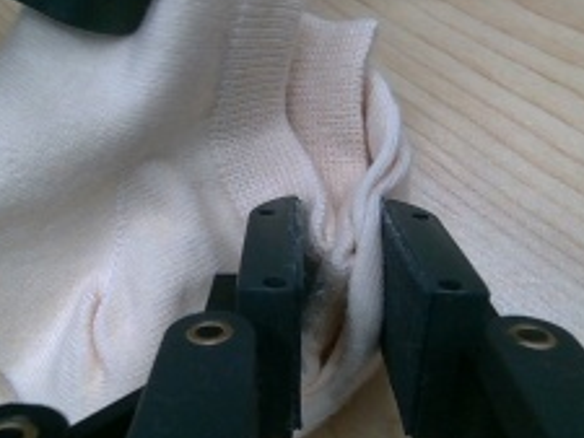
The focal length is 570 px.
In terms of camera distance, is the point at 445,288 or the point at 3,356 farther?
the point at 3,356

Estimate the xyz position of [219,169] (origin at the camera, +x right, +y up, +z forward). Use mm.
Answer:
(-13, 9, 100)

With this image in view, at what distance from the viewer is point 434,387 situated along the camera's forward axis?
71 mm

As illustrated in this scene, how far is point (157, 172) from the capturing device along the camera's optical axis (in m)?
0.094

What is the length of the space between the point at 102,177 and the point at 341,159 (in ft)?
0.139

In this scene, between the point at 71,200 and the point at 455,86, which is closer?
the point at 71,200

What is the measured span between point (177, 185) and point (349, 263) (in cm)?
3.2

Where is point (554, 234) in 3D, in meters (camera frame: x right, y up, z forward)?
(0.056, -0.003, 0.119)

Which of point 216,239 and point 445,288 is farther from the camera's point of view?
point 216,239

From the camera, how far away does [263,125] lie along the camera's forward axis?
0.331ft

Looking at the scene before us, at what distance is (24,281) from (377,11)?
118mm

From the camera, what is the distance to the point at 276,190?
0.101 metres

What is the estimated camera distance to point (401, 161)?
0.350 feet

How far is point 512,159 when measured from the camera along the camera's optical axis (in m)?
0.130

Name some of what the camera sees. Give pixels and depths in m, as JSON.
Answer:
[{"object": "sock", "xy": [105, 200], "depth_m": 0.093}]

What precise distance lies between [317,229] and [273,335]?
3.1cm

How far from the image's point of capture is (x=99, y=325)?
0.098 meters

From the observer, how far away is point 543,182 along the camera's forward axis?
0.126 metres
